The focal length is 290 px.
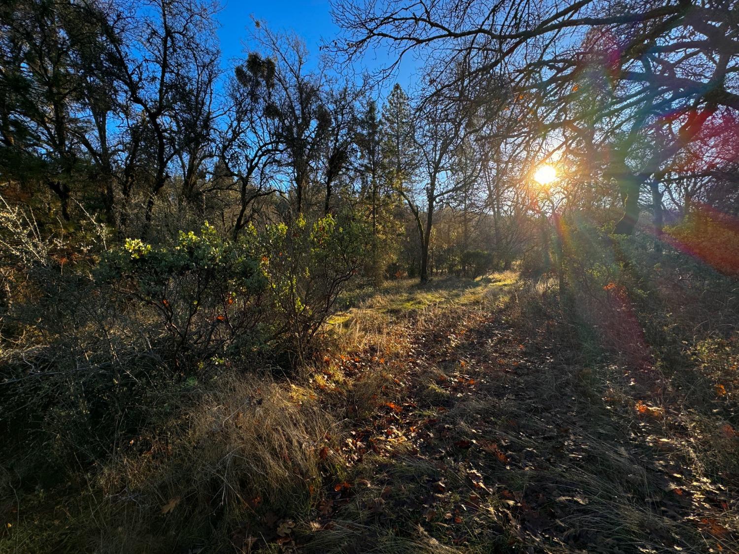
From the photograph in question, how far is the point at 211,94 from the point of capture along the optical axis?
11430mm

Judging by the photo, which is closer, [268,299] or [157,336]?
[157,336]

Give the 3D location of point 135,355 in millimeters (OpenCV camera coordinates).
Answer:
(-2595, 870, 3240)

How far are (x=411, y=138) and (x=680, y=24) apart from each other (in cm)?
328

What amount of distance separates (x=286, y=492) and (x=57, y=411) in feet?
7.22

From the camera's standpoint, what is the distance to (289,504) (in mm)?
2311

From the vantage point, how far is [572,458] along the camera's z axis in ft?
8.56

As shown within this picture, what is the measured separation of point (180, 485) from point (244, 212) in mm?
12972

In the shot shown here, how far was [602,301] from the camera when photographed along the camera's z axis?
23.6 ft

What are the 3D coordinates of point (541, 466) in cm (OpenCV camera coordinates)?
(150, 165, 254)

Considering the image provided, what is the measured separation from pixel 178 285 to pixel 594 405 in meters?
5.17

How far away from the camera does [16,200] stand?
5539 mm

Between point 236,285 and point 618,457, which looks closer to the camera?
point 618,457

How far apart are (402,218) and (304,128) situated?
8.21 metres

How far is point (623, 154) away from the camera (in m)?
6.31

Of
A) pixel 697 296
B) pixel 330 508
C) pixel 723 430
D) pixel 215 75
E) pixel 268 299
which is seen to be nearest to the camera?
pixel 330 508

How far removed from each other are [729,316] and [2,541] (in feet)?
30.8

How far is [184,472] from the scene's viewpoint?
247 centimetres

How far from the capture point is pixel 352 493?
242 centimetres

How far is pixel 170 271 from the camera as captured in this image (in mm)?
3238

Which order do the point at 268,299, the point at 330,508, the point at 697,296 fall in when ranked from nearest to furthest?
1. the point at 330,508
2. the point at 268,299
3. the point at 697,296

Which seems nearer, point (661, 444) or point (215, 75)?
point (661, 444)

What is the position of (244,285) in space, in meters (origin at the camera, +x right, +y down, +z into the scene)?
(-1.68, 0.11, 3.93)
